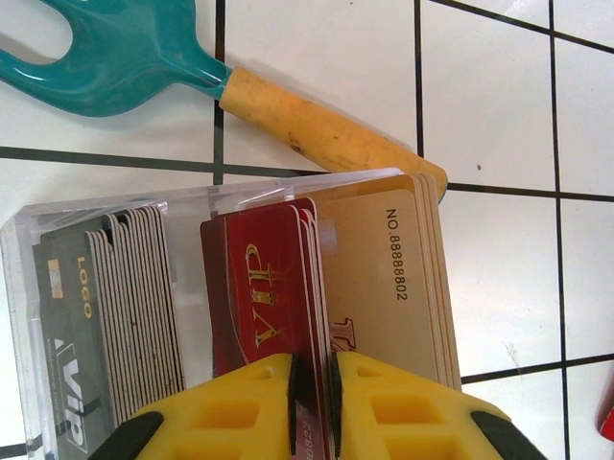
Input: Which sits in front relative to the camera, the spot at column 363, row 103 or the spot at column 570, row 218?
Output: the spot at column 363, row 103
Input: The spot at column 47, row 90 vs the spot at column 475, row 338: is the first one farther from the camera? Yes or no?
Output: no
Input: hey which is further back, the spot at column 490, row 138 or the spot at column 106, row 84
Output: the spot at column 490, row 138
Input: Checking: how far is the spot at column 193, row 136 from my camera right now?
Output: 0.150 meters
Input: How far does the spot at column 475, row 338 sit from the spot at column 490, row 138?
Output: 0.109 meters
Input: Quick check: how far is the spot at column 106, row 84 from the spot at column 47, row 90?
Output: 0.018 meters
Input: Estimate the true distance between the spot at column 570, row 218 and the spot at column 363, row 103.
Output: 0.152 meters
